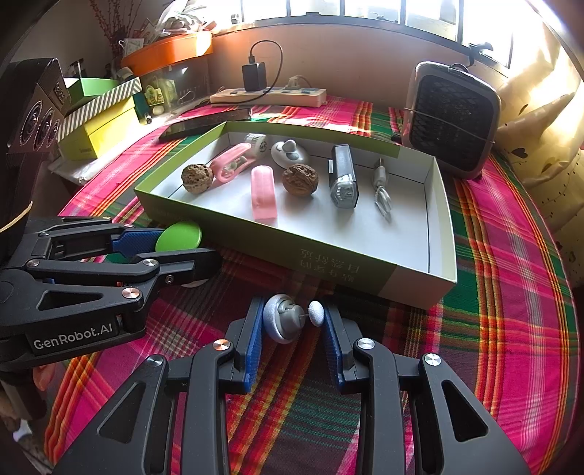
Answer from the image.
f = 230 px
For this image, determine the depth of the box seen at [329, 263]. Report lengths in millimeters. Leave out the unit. 121
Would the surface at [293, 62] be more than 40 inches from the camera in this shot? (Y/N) N.
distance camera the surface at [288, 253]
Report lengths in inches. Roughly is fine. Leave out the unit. 5
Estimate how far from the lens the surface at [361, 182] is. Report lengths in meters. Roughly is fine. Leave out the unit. 0.20
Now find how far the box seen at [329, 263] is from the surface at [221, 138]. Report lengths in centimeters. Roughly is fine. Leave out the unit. 21
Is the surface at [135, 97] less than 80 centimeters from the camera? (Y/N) Y.
